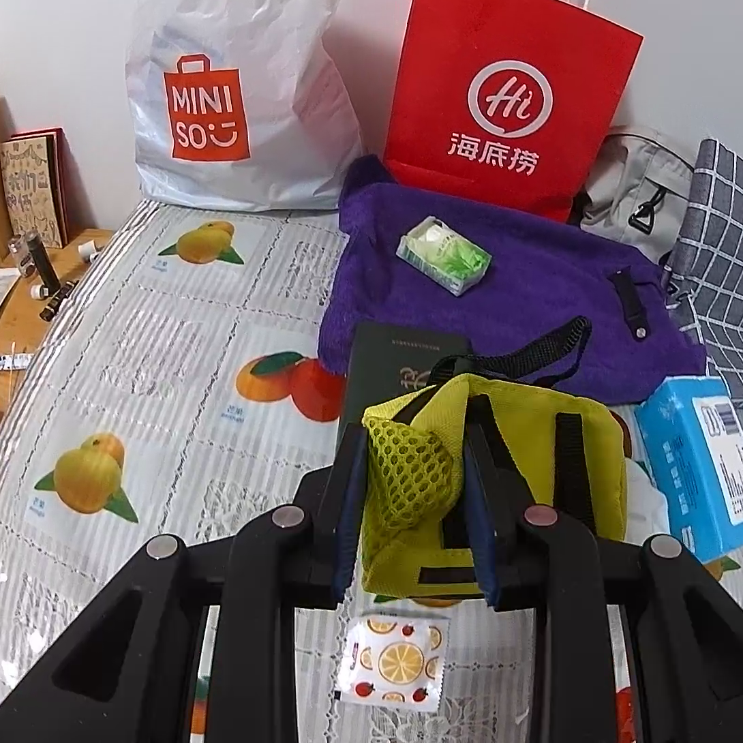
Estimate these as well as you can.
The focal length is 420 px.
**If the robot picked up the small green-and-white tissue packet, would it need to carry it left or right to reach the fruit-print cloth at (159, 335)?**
Left

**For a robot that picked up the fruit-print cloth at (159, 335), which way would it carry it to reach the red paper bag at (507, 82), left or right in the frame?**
Right

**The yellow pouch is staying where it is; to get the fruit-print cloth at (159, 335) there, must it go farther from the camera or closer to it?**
Closer

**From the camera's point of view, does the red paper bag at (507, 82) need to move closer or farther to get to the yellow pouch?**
Closer

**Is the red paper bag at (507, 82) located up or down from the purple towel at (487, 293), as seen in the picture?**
Up

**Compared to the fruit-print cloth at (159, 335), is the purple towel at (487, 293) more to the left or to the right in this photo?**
Right

